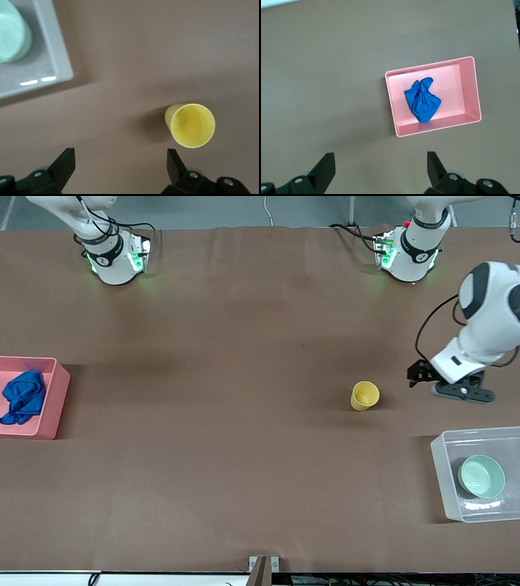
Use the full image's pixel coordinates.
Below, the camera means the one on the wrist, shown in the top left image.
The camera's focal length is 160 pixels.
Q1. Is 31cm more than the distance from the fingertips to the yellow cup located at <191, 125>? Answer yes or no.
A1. Yes

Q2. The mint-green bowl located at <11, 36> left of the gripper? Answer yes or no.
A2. Yes

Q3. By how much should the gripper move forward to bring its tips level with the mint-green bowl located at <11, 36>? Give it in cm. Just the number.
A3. 17.1

